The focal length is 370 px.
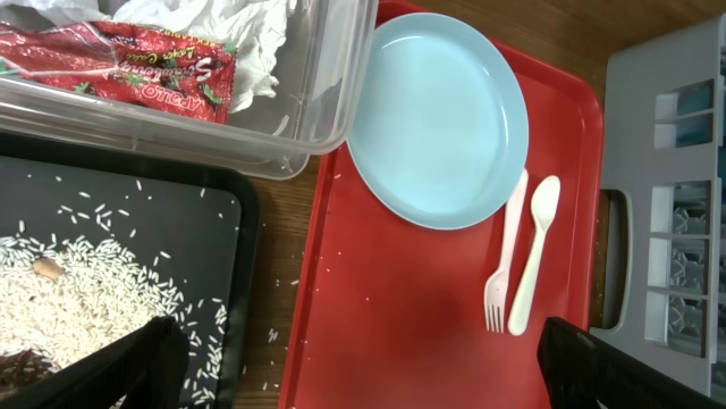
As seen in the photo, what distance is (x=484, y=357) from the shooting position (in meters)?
0.338

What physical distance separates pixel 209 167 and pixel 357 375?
0.638 ft

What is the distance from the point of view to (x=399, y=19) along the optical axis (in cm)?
30.5

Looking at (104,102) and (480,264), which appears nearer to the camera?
(104,102)

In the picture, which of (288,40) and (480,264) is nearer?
(288,40)

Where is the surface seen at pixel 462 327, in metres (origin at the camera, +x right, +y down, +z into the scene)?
(0.089, 0.110, 0.331)

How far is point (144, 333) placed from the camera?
80 mm

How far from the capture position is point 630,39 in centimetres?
44.5

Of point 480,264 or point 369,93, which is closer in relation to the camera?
point 369,93

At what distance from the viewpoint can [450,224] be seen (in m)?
0.315

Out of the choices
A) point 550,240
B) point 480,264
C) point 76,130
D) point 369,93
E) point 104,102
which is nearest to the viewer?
point 104,102

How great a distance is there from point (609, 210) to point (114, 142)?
47.4 centimetres

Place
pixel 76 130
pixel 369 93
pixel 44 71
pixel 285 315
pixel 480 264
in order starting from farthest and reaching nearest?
pixel 480 264, pixel 369 93, pixel 285 315, pixel 76 130, pixel 44 71

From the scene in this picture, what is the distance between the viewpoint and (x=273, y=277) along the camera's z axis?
0.906 ft

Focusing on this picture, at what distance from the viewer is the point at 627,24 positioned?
0.444 meters

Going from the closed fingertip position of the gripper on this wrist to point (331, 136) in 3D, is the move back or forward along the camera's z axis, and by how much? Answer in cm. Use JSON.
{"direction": "forward", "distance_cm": 9.4}

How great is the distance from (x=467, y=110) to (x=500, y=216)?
104 mm

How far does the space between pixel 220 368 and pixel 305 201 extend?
0.133 meters

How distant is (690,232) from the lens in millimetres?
334

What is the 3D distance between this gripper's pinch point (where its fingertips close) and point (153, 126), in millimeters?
158

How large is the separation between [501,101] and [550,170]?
0.310ft

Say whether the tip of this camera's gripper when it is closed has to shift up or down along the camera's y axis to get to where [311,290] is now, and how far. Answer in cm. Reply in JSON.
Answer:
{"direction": "down", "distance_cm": 3.1}

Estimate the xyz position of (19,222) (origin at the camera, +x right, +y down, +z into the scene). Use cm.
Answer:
(-20.8, 1.0, 22.0)

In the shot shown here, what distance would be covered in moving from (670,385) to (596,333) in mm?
398

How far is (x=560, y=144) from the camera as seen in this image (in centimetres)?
38.6

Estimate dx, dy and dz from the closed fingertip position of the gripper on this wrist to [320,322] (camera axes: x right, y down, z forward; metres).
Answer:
(-0.033, 0.056, 0.189)

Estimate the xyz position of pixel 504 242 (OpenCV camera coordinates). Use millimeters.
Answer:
(131, 34, 343)
